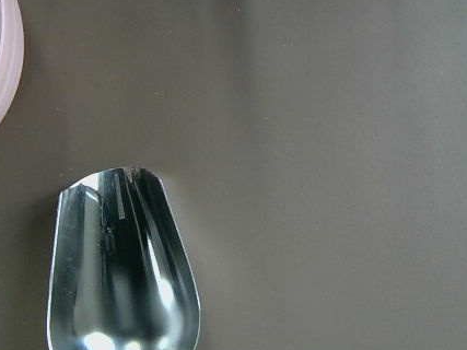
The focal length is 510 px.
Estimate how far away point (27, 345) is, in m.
0.356
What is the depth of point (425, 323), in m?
0.349
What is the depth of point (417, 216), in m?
0.352
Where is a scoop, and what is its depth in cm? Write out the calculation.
Position in the image: (125, 310)
Opposite edges: (49, 290), (196, 290)
Span in pixels = 196 − 49 = 147 px
Actual span ≈ 9.4 cm
Distance = focal length × actual span / span in pixels = 510 × 9.4 / 147 = 32.6 cm
